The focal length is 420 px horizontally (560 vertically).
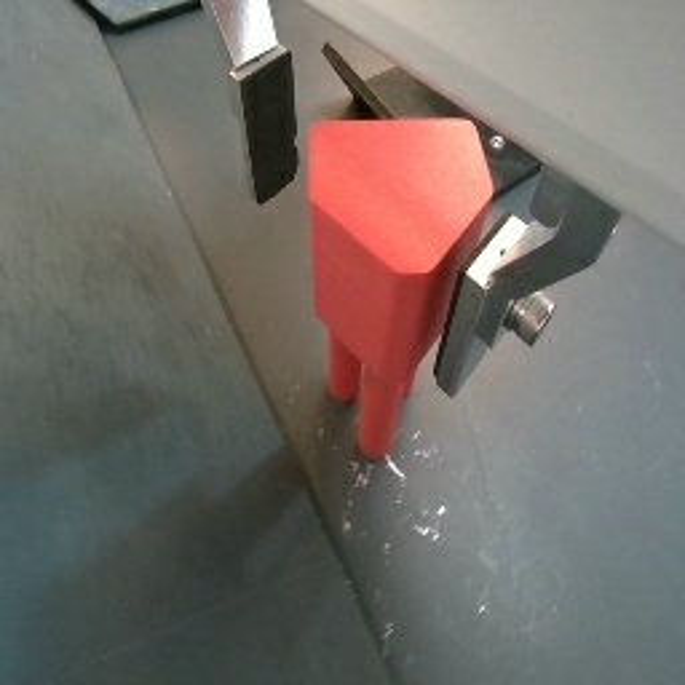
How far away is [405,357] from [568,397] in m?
0.121

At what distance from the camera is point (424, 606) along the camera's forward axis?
162 mm

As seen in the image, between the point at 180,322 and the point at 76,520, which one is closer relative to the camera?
the point at 76,520

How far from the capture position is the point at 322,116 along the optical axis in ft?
0.985

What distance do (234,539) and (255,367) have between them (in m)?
0.085

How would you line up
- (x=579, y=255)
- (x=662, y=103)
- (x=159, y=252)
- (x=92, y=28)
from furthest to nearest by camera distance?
1. (x=92, y=28)
2. (x=159, y=252)
3. (x=579, y=255)
4. (x=662, y=103)

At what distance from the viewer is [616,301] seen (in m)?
0.228

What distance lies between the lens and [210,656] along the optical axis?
0.352 ft

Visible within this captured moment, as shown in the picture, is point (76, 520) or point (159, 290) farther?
point (159, 290)

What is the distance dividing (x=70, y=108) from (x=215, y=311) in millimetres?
125

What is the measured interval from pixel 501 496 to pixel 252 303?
0.142 metres

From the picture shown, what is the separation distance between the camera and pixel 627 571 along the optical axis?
16.8cm

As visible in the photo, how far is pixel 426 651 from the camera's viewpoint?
0.155 meters

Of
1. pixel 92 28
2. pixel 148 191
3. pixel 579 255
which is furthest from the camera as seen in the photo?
pixel 92 28

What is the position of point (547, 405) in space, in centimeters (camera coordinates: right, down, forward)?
(10.3, 2.3, 20.1)

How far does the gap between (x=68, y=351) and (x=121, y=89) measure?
218 millimetres

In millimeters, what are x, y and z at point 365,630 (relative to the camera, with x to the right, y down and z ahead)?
(11, 77, 147)

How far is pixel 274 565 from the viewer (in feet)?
0.451

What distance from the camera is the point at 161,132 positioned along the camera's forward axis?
291 mm

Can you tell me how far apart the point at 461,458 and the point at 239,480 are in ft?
0.327

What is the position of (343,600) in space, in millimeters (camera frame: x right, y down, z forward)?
(3, 69, 149)

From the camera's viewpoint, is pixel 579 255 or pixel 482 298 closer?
pixel 579 255

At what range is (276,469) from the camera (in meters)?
0.166
